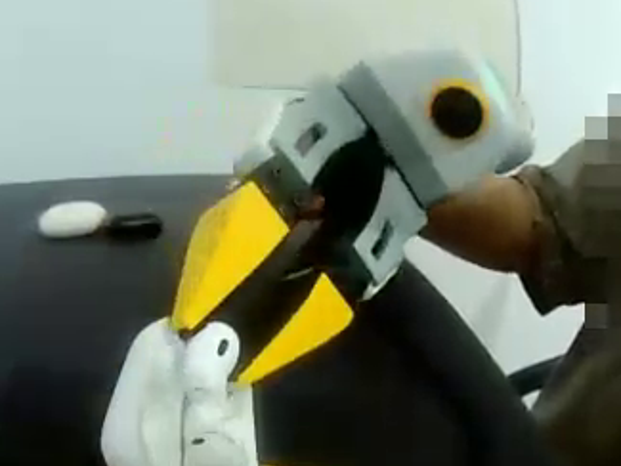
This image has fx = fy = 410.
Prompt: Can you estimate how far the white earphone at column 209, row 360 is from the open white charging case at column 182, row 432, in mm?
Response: 23 millimeters.

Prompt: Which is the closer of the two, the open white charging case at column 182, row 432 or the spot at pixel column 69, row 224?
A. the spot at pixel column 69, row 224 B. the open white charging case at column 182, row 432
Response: B

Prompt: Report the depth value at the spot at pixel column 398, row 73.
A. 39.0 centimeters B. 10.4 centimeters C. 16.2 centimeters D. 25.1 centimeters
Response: C

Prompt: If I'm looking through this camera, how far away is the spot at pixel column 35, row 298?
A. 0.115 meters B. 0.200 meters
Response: B

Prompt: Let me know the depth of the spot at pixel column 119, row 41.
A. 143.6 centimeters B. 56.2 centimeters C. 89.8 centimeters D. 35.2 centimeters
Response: B

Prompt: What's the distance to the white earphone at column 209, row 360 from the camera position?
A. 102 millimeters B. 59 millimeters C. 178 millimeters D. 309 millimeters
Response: A

